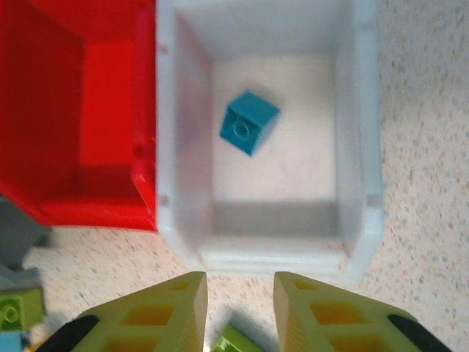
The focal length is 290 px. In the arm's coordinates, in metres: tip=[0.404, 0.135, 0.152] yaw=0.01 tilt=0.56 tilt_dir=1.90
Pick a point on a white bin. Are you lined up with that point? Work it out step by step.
White bin: at (278, 253)
Where the gripper would land: (269, 239)
Error right in the picture: about 0.007 m
Error up in the picture: about -0.006 m
Picture right, in the arm's axes = (cos(yaw), sin(yaw)) = (cos(0.01), sin(0.01)) = (1.000, 0.010)
Picture up, in the arm's axes = (-sin(yaw), cos(yaw)) = (-0.010, 1.000)
Move = error right * picture right + error up * picture up = 0.007 * (1.000, 0.010) + (-0.006) * (-0.010, 1.000) = (0.007, -0.006) m
New position = tip + move = (0.404, 0.135) + (0.007, -0.006) = (0.411, 0.129) m
Length of the move = sqrt(0.007^2 + (-0.006)^2) = 0.009 m
Lined up (within 0.02 m)? 0.009 < 0.02, so yes
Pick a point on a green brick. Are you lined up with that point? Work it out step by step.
Green brick: at (238, 341)
Where the gripper would land: (269, 239)
Error right in the picture: about -0.026 m
Error up in the picture: about -0.080 m
Picture right, in the arm's axes = (cos(yaw), sin(yaw)) = (cos(0.01), sin(0.01)) = (1.000, 0.010)
Picture up, in the arm's axes = (-sin(yaw), cos(yaw)) = (-0.010, 1.000)
Move = error right * picture right + error up * picture up = -0.026 * (1.000, 0.010) + (-0.080) * (-0.010, 1.000) = (-0.025, -0.080) m
New position = tip + move = (0.404, 0.135) + (-0.025, -0.080) = (0.379, 0.055) m
Length of the move = sqrt((-0.025)^2 + (-0.080)^2) = 0.084 m
Lined up (within 0.02 m)? 0.084 >= 0.02, so no
